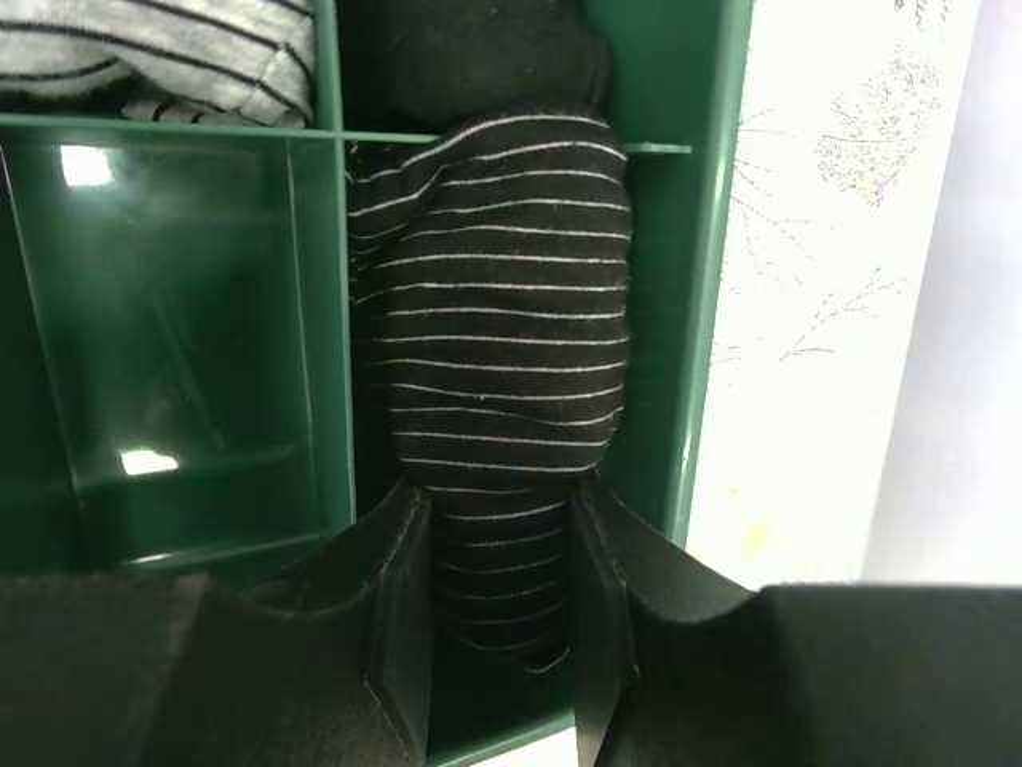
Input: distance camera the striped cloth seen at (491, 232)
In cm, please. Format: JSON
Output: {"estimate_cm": 10.8}
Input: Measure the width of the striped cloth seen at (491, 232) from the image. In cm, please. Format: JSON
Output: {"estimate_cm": 4.8}
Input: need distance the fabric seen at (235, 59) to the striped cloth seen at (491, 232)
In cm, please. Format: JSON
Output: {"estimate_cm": 4.7}
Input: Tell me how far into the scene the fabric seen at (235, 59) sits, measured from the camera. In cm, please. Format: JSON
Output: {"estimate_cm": 9.5}
